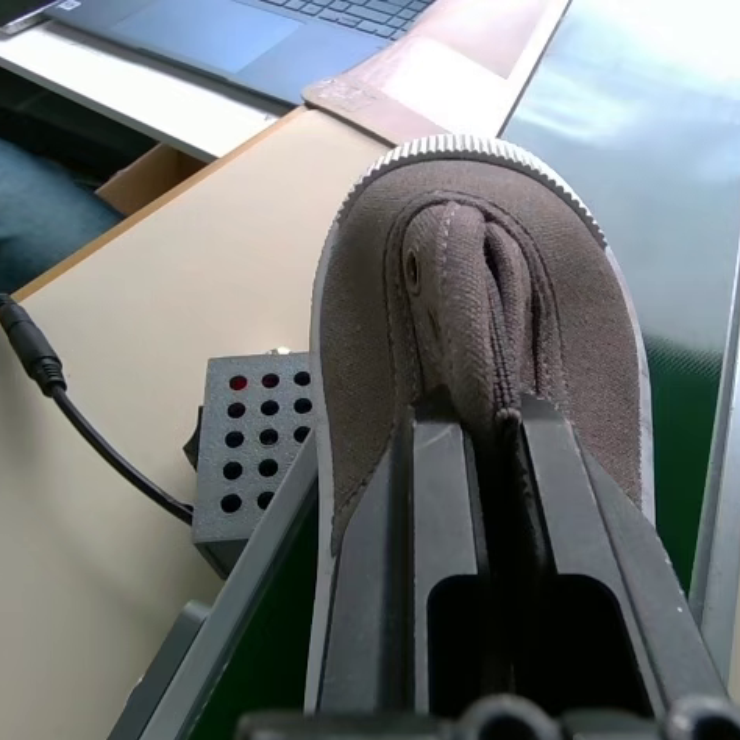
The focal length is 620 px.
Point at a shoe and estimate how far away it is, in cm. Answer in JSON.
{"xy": [470, 280], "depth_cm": 9.7}
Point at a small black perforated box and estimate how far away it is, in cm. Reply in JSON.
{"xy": [258, 397], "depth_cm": 17.0}
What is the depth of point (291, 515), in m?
0.12
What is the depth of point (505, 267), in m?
0.11
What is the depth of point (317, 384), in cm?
11.8
